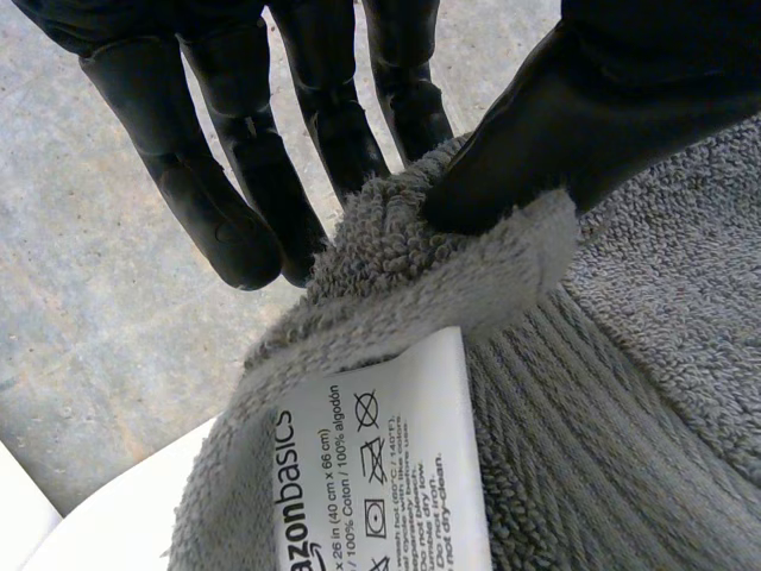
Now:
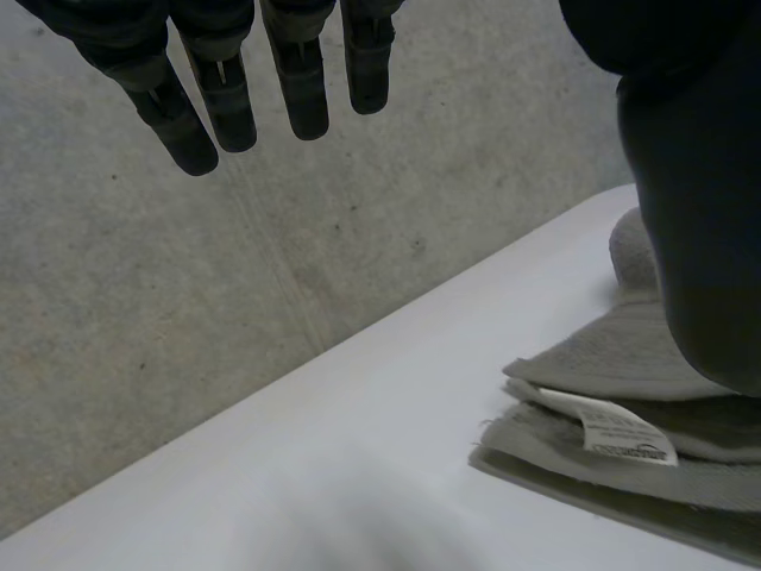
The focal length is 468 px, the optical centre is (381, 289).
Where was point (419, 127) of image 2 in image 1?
out of view
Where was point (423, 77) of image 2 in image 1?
out of view
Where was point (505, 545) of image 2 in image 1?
out of view
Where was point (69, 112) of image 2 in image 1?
out of view
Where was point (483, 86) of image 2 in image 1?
out of view
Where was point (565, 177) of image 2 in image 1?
out of view
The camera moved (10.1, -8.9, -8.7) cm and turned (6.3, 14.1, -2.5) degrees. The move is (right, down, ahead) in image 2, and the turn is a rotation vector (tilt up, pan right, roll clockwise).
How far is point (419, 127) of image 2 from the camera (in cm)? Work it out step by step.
Match in image 1: out of view, so can't triangulate
Estimated depth ≈ 74.0 cm
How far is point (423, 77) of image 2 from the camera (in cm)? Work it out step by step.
Match in image 1: out of view, so can't triangulate
Estimated depth ≈ 74.2 cm
